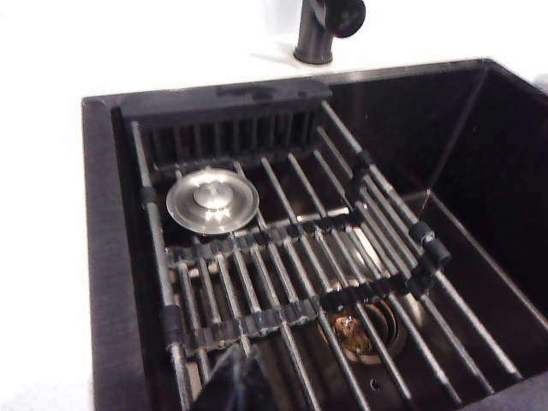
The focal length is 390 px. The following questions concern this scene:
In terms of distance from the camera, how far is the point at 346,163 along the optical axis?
1.294 feet

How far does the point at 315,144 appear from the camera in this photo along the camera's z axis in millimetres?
451

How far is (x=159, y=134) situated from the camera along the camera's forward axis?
0.38 m

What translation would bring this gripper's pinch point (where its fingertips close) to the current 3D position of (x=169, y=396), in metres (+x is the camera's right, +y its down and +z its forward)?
(-0.053, 0.068, 0.123)

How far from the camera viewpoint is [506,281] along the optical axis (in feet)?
1.68

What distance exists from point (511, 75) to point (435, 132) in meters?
0.11

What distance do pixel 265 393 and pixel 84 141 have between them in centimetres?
30.6

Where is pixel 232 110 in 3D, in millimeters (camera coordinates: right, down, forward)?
(-48, -95, 384)

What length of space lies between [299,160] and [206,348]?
0.812 feet

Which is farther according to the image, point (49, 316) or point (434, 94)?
point (434, 94)

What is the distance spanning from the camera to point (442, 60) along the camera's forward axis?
51.0 cm

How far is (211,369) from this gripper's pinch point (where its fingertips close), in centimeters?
21.2

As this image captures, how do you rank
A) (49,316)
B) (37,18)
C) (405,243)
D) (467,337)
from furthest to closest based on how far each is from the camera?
1. (467,337)
2. (37,18)
3. (405,243)
4. (49,316)

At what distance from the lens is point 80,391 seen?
0.19 meters

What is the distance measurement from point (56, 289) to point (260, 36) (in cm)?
39.7

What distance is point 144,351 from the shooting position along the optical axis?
20.9cm

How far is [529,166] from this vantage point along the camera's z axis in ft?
1.52

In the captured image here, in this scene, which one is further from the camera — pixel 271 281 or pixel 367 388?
pixel 367 388

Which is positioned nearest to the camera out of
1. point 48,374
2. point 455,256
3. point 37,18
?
point 48,374

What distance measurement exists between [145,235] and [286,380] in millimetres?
221

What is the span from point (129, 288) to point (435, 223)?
0.47 m

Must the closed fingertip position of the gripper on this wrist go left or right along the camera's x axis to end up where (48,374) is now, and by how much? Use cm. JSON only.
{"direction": "left", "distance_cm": 10.8}

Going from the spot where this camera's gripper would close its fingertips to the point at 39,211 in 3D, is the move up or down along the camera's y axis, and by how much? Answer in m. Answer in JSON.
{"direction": "up", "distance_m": 0.035}

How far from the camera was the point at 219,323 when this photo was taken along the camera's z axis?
295 millimetres

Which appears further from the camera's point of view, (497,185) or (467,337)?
(497,185)

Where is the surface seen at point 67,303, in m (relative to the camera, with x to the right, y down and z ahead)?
(-0.123, 0.056, 0.225)

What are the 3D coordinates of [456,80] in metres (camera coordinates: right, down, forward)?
(0.220, -0.158, 0.489)
